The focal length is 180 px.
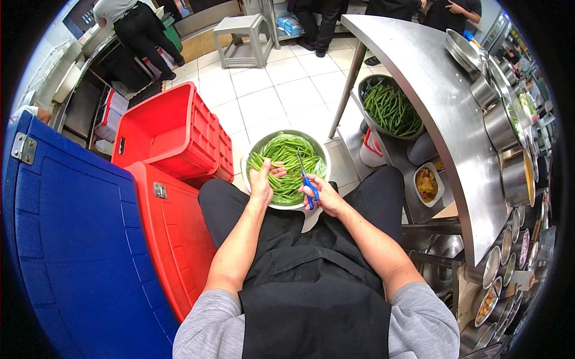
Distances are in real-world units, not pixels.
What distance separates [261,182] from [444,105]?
0.537 metres

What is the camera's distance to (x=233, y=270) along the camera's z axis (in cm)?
41.7

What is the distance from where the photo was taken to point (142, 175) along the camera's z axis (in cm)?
44.1

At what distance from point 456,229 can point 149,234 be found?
848 millimetres

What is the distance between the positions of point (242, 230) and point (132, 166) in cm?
41.0

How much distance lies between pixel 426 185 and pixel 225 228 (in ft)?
2.256

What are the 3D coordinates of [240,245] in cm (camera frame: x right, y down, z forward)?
(-10.9, 16.1, 44.4)

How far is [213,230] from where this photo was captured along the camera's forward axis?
522mm

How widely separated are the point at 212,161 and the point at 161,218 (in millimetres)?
397

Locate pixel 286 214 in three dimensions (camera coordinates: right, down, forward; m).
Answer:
(0.012, 0.106, 0.626)

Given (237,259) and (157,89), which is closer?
(237,259)

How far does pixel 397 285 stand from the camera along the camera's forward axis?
0.994ft

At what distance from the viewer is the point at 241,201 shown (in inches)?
20.96

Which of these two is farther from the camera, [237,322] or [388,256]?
[388,256]

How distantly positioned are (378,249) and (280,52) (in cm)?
154.3

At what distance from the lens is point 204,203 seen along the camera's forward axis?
546 millimetres

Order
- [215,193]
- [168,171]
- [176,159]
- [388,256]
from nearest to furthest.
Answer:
[388,256] → [215,193] → [176,159] → [168,171]

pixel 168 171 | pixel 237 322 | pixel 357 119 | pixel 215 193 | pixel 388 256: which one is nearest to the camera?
pixel 237 322

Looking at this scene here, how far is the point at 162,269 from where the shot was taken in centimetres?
39.2

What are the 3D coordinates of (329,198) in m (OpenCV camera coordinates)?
(0.127, 0.041, 0.490)

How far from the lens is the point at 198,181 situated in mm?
965

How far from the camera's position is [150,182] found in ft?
1.526

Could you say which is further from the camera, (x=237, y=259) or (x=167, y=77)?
(x=167, y=77)
